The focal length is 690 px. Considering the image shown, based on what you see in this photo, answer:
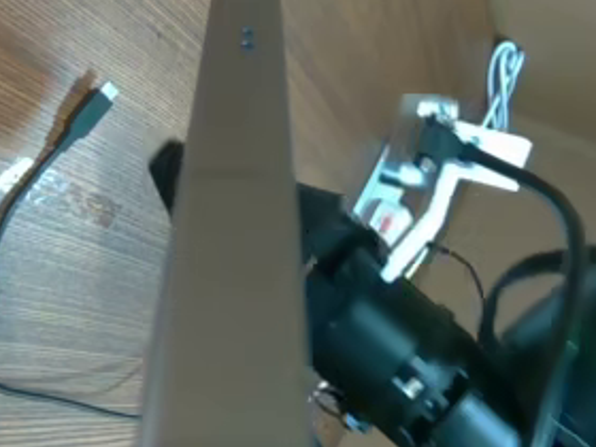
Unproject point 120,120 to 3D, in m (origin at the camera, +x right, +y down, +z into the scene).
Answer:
(-0.093, -0.054, 0.354)

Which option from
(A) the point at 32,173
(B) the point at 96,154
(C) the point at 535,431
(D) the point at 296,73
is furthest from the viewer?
(D) the point at 296,73

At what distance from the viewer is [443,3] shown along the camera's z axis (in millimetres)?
676

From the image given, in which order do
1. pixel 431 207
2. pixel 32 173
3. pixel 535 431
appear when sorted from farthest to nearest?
pixel 32 173 → pixel 431 207 → pixel 535 431

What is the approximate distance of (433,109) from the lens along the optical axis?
28.5cm

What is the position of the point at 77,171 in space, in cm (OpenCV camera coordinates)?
(-11.2, -2.7, 34.3)

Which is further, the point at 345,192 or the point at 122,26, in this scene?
the point at 345,192

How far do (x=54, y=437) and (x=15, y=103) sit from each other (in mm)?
228

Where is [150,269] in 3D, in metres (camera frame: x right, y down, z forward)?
(-0.095, 0.029, 0.434)

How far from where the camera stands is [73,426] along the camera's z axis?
1.427ft

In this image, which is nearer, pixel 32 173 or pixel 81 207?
pixel 32 173

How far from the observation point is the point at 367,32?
1.843ft

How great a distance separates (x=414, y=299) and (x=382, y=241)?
0.028m

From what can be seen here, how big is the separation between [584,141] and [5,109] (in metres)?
0.928

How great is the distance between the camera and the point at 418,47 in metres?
0.665

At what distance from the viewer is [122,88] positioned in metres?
0.346

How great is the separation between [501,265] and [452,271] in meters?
0.070

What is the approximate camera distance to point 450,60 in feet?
2.489

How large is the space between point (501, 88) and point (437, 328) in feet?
2.356

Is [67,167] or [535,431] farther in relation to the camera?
[67,167]

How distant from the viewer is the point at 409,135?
0.284 m

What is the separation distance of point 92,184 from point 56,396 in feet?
0.457

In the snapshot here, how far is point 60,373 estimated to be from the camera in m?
0.401
